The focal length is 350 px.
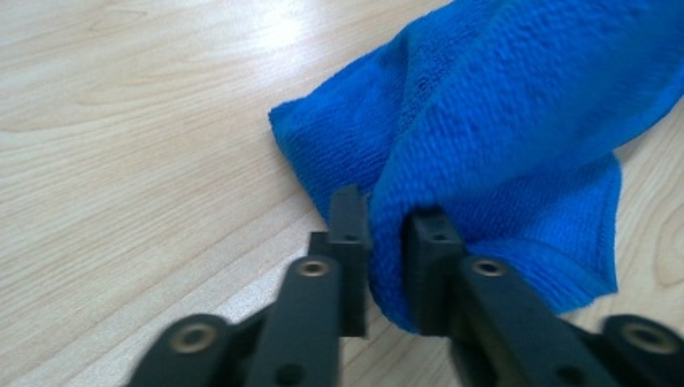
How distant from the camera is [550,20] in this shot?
77mm

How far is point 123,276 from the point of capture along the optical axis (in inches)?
4.97

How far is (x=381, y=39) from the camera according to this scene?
0.698 ft

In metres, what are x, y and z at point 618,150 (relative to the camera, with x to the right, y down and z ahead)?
(0.146, -0.023, 0.184)

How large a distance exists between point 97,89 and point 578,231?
21.9 cm

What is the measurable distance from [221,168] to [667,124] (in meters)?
0.24

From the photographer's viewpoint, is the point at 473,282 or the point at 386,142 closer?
the point at 473,282

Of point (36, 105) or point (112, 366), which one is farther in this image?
point (36, 105)

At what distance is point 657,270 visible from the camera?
149 millimetres

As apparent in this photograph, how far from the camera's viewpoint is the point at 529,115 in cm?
8.2

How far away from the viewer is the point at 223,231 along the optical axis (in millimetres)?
139

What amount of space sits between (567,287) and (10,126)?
8.81 inches

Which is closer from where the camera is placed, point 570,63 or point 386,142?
point 570,63

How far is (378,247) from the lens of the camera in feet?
0.30

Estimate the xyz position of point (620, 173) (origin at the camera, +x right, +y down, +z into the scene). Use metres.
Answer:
(0.133, -0.010, 0.167)

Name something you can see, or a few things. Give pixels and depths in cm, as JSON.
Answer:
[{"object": "cloth", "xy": [502, 136], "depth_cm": 8.4}]

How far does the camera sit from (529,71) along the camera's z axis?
0.262 ft

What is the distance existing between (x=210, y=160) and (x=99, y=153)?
4.8cm
